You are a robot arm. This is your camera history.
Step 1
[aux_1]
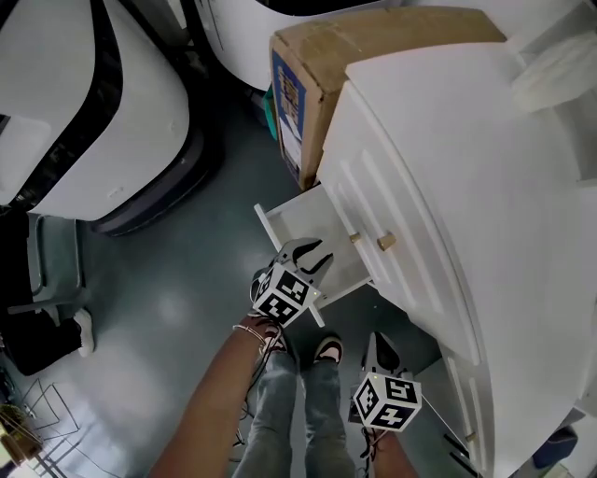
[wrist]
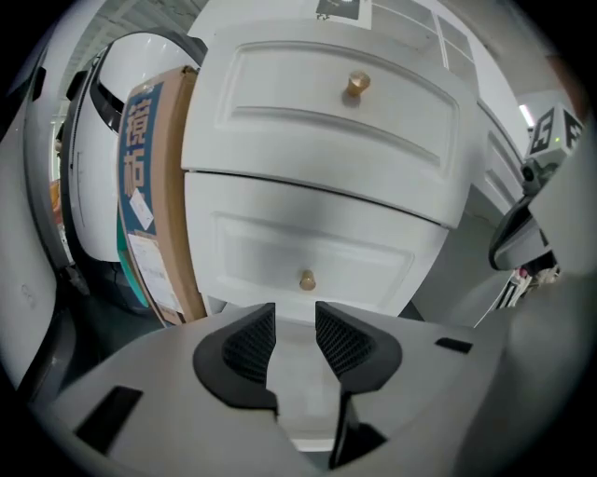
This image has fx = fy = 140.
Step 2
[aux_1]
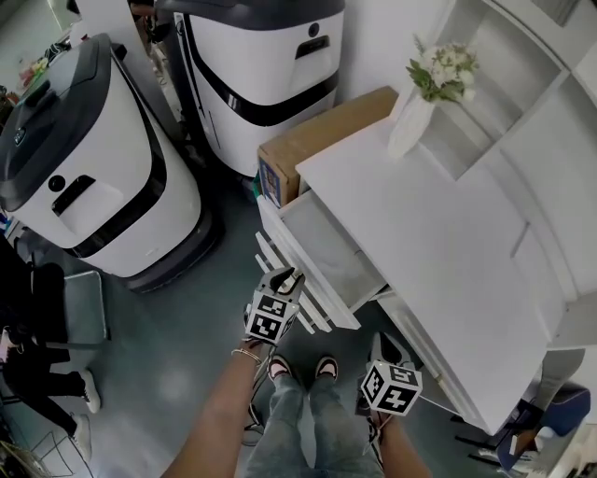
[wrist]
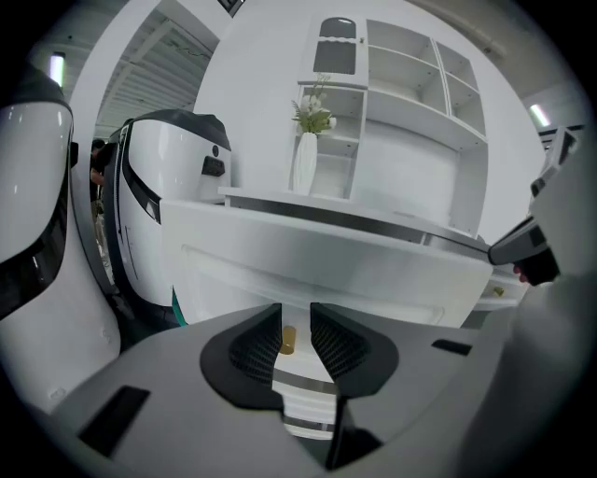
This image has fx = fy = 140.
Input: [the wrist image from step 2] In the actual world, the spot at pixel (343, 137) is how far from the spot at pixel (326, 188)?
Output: approx. 31.0 centimetres
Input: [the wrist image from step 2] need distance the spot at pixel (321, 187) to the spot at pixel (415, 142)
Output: approx. 63.2 centimetres
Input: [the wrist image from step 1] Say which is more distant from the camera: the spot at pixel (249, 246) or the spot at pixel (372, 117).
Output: the spot at pixel (249, 246)
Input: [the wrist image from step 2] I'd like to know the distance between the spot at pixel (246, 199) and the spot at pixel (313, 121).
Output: approx. 37.5 centimetres
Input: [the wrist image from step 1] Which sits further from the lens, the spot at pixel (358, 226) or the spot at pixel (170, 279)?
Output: the spot at pixel (170, 279)
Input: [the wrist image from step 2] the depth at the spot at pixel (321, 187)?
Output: approx. 76.7 centimetres
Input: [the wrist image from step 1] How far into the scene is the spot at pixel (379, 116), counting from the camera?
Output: approx. 10.6 centimetres
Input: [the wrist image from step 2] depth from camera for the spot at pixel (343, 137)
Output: approx. 47.4 centimetres
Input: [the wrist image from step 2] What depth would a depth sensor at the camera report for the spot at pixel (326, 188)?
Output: approx. 76.1 centimetres
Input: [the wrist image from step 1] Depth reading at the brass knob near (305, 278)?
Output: approx. 16.9 centimetres
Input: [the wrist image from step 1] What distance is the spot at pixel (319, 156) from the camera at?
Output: approx. 12.8 centimetres
